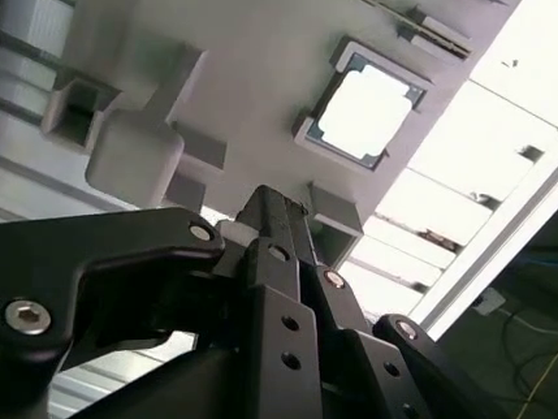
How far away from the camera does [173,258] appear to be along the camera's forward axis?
10.0 cm

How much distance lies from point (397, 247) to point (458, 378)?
0.27m

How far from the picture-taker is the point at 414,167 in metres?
0.34

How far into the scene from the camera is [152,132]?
18.0 centimetres

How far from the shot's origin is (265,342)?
8.3 cm

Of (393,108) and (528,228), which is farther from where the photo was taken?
(528,228)

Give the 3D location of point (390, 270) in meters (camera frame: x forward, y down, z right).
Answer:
(0.381, 0.044, 0.081)

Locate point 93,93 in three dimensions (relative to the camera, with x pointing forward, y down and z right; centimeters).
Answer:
(29.8, -6.8, -10.9)

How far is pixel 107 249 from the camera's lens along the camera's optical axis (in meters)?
0.09

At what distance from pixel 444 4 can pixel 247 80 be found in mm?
113

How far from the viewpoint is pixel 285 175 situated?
33.5 cm

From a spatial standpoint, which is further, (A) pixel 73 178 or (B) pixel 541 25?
(A) pixel 73 178

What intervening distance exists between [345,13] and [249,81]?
0.06 m

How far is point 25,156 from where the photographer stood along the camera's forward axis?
33.0 centimetres

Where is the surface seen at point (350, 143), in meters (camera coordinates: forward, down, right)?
(0.312, -0.038, 0.042)

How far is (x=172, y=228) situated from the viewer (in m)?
0.11

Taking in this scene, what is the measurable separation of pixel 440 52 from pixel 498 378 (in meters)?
1.54

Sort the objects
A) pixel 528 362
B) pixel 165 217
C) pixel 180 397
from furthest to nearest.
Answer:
pixel 528 362
pixel 165 217
pixel 180 397

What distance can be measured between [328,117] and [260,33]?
0.199 feet

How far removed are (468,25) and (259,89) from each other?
0.393 ft

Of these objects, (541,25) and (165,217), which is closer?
(165,217)

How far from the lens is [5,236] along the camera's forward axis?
7.9 centimetres

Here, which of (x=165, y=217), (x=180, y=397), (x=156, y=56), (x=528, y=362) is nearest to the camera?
(x=180, y=397)
